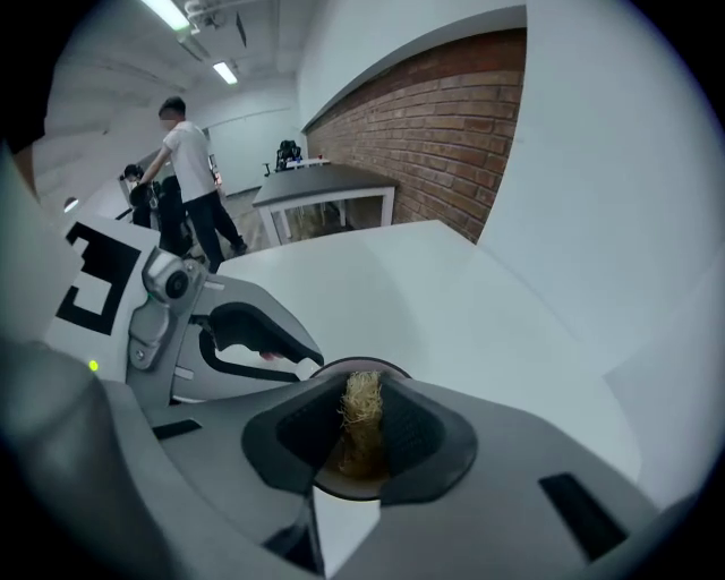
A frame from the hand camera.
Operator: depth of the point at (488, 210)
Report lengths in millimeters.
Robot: 469 mm
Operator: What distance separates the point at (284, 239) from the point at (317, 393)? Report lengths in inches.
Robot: 81.1 in
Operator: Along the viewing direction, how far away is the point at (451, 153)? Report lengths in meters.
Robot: 0.507 m
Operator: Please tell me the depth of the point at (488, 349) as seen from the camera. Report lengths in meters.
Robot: 0.206 m
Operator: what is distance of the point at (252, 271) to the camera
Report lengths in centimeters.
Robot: 33.0 cm
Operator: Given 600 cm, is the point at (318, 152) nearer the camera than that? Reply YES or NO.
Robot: YES
